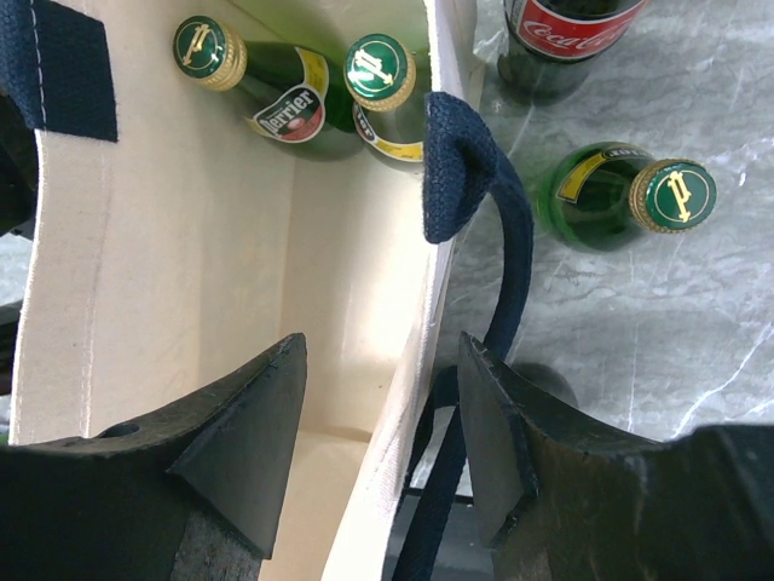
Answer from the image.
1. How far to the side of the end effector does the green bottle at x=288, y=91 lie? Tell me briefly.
Probably 5.3 cm left.
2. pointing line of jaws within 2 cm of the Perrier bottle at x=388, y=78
no
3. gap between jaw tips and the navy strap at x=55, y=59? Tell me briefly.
It's 14.9 cm.
